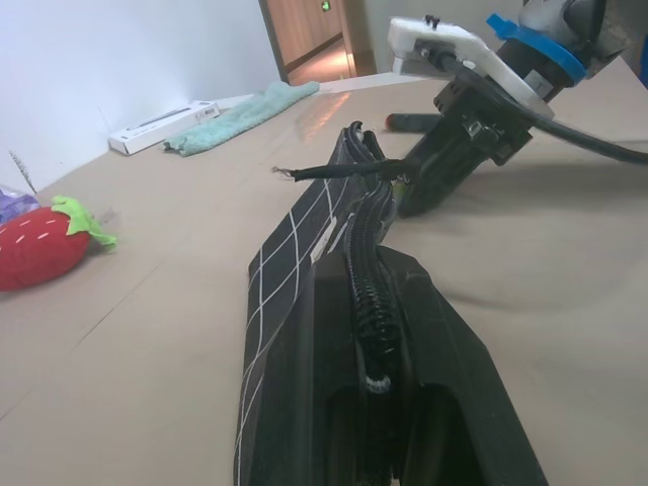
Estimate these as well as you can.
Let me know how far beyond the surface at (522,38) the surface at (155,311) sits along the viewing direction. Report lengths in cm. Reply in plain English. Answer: The distance from the camera to the surface at (155,311) exceeds that to the surface at (522,38) by 4.0 cm.
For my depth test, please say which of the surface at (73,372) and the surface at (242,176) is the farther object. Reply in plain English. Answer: Between the surface at (73,372) and the surface at (242,176), the one lying at greater depth is the surface at (242,176).
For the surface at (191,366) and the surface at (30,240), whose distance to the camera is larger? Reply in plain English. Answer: Between the surface at (191,366) and the surface at (30,240), the more distant from the lens is the surface at (30,240).
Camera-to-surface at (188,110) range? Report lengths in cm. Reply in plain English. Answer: The surface at (188,110) appears at a camera distance of 72.8 cm.
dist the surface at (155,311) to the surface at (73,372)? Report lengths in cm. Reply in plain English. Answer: Between the surface at (155,311) and the surface at (73,372), the distance is 6.1 cm.
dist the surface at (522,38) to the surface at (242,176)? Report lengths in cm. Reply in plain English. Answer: The direct distance between the surface at (522,38) and the surface at (242,176) works out to 30.7 cm.
